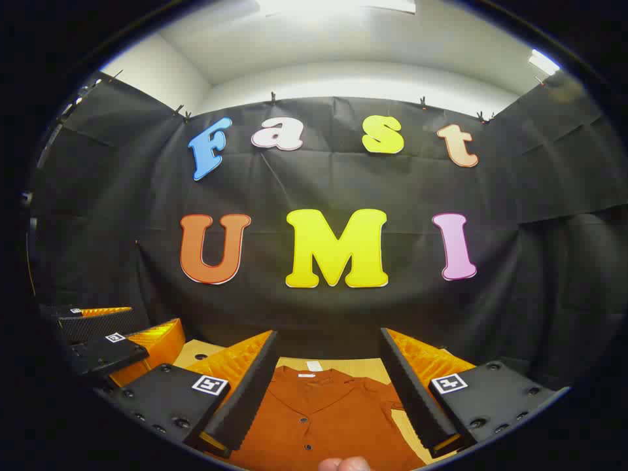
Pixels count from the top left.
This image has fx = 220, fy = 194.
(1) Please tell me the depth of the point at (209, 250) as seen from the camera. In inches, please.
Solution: ~29.5 inches.
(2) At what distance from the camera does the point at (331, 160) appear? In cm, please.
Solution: ~80.8 centimeters.
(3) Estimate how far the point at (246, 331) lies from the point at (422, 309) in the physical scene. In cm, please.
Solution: ~68.7 centimeters.
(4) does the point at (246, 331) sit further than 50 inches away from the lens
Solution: No.
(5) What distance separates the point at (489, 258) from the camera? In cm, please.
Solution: ~67.0 centimeters.
